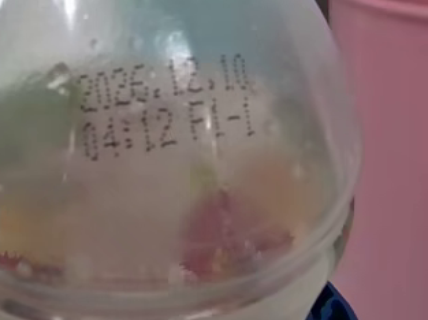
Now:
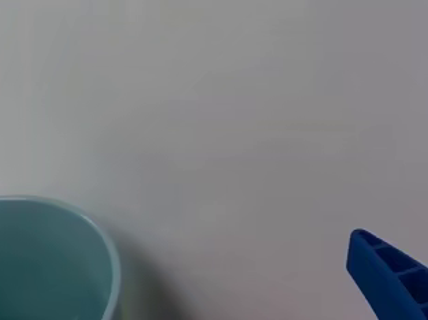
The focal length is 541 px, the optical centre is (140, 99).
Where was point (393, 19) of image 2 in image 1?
out of view
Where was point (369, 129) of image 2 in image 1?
out of view
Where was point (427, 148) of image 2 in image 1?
out of view
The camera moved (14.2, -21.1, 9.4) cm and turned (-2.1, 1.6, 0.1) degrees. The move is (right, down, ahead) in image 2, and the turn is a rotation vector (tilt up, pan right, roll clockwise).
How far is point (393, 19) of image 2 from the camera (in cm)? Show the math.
In image 1: out of view, so can't triangulate
Depth ≈ 16.4 cm
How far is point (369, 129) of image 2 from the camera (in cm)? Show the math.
In image 1: out of view, so can't triangulate
Depth ≈ 18.5 cm
